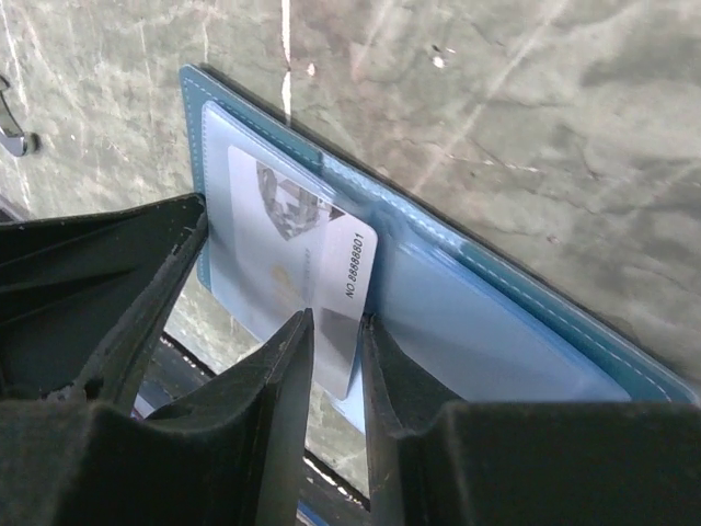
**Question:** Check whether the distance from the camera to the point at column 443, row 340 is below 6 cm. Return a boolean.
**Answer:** False

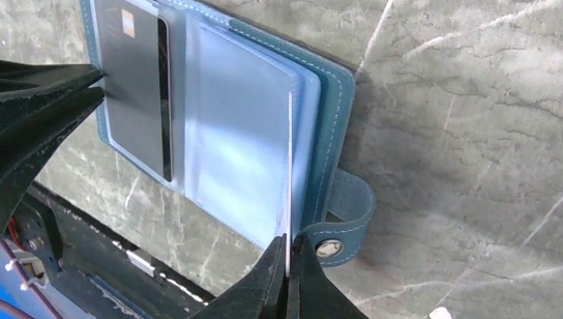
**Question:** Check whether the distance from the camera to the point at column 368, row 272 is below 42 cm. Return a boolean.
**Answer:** True

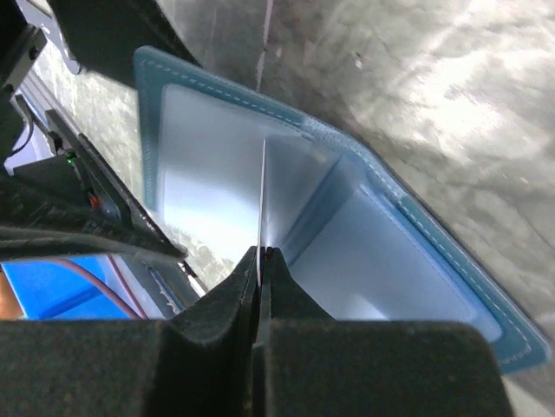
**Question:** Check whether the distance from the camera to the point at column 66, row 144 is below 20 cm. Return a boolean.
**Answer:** False

